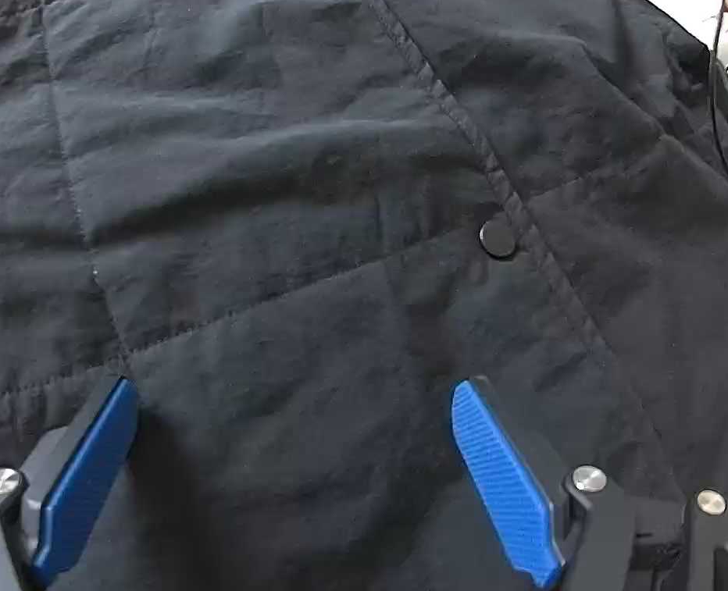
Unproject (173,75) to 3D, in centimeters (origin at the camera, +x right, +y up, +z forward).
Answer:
(-6.7, 7.9, 15.0)

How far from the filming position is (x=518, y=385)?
0.147 metres

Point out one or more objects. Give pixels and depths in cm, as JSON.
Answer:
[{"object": "coat", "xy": [234, 143], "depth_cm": 15.1}]

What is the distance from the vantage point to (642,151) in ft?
0.662

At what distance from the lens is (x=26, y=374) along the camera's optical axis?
0.108 meters

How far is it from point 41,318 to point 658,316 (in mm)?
219

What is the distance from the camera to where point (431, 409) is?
0.454 feet

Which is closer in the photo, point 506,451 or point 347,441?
point 506,451

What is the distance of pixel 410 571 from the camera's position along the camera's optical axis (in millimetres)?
122

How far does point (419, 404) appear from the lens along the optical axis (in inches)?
5.41

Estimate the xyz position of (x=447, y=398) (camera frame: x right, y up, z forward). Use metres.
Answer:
(0.025, -0.031, 0.141)

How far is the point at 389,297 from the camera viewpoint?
14.7 centimetres

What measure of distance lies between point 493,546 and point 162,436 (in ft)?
0.332

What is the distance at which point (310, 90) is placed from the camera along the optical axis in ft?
0.539

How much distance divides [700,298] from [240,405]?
195 mm

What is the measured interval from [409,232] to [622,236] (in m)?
0.100

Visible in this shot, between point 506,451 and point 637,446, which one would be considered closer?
point 506,451
